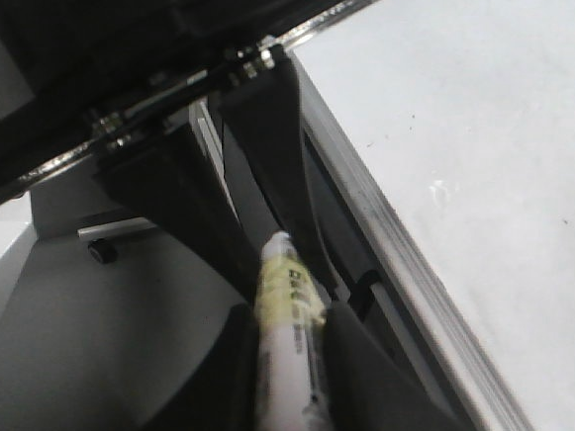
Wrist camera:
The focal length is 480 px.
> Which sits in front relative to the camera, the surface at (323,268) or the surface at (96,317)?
the surface at (323,268)
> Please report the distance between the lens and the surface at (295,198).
139 mm
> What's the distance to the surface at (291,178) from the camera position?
137 mm
